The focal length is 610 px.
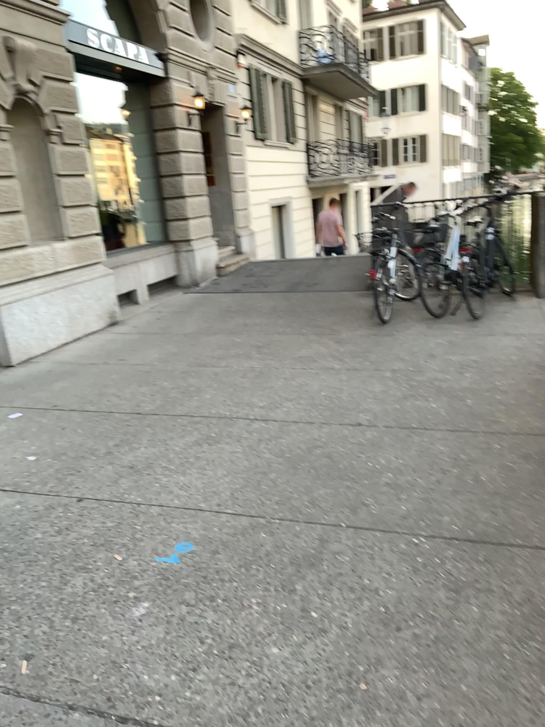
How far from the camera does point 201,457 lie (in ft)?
11.2

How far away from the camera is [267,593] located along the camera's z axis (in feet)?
7.34

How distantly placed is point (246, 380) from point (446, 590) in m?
2.71

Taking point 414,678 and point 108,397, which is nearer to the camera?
point 414,678

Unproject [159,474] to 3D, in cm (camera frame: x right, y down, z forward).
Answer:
(-61, 60, 324)

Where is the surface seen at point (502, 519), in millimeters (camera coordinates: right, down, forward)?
(985, 681, 2613)

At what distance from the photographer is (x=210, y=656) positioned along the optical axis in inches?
77.2

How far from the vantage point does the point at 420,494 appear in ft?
9.37

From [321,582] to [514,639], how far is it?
68 cm

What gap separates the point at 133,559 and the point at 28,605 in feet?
1.37

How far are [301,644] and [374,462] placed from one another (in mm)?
1356

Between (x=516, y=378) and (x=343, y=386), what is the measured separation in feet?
4.02

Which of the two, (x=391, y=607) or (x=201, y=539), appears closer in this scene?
(x=391, y=607)

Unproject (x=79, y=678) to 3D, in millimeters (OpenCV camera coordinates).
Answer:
(-607, 992, 1899)

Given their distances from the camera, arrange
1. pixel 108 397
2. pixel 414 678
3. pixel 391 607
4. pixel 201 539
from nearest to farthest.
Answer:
pixel 414 678, pixel 391 607, pixel 201 539, pixel 108 397

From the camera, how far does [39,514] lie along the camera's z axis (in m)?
2.90

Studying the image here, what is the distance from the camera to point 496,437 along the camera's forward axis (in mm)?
3402

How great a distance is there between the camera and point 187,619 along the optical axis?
213 centimetres

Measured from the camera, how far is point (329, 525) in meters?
2.65

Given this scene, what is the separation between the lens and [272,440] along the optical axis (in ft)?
11.8

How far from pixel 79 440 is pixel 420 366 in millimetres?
2550

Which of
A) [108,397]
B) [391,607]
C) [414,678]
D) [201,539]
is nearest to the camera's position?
[414,678]
